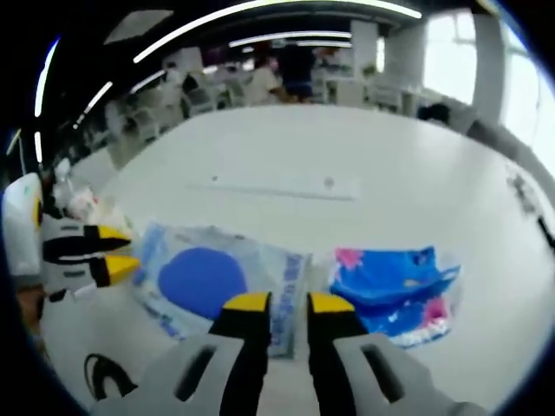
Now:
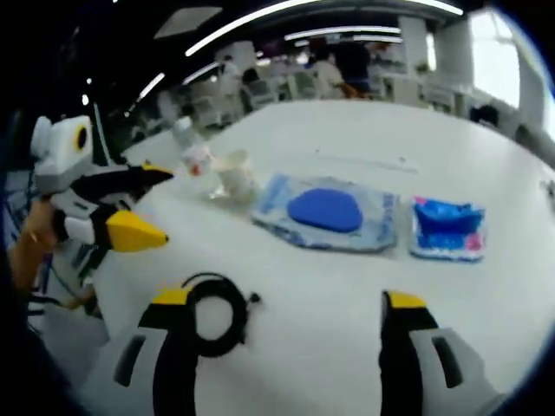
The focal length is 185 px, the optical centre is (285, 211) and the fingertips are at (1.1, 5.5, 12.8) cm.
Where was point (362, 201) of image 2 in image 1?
[251, 270]
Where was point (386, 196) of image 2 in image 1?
[290, 258]
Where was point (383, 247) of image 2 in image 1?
[276, 357]
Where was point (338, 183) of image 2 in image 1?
[222, 237]
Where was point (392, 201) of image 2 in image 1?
[298, 268]
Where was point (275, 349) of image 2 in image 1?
out of view
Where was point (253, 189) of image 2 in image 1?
[132, 242]
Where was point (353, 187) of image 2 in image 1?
[242, 244]
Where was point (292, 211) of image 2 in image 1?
[163, 285]
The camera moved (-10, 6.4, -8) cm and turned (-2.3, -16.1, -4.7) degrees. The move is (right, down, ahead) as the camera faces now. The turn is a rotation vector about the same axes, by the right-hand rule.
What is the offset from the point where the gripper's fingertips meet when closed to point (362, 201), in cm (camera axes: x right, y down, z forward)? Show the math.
In image 1: (251, 270)
Lens distortion: too large to triangulate
Estimated depth ≈ 25.4 cm
Right of the camera ≈ 11.2 cm
Down from the camera ≈ -1.5 cm
Offset = (right, down, depth) - fingertips = (11.2, -1.5, 25.4) - (1.1, 5.5, 12.8) = (10.1, -7.0, 12.6) cm
Would the fingertips close on that exact spot? no
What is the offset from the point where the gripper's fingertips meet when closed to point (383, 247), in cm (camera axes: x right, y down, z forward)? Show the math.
In image 1: (276, 357)
Lens distortion: too large to triangulate
Estimated depth ≈ 19.2 cm
Right of the camera ≈ 11.5 cm
Down from the camera ≈ 4.2 cm
Offset = (right, down, depth) - fingertips = (11.5, 4.2, 19.2) - (1.1, 5.5, 12.8) = (10.4, -1.3, 6.4) cm
Would the fingertips close on that exact spot? no
